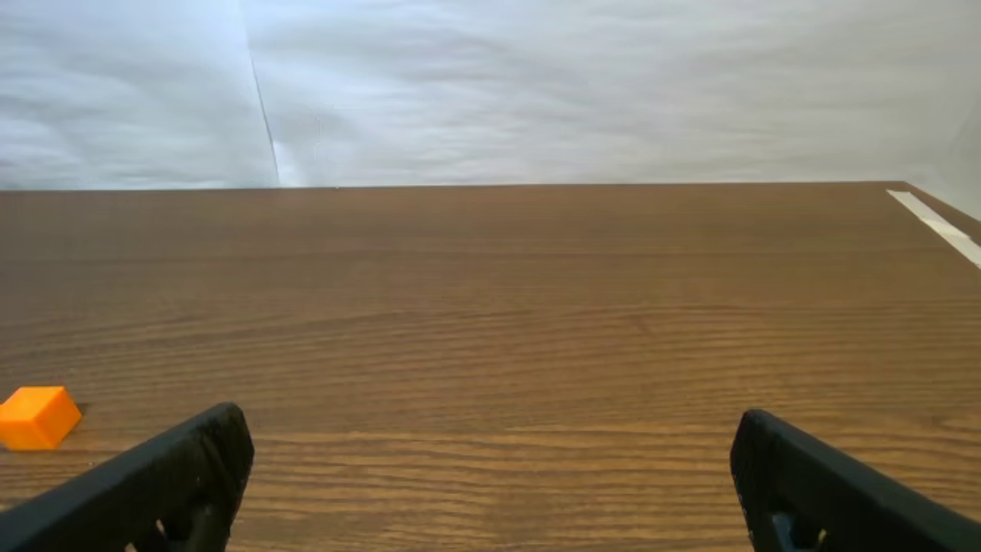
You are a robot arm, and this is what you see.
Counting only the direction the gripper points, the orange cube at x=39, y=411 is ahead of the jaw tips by 143 mm.
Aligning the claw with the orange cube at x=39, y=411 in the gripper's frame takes 266 mm left and 131 mm down.
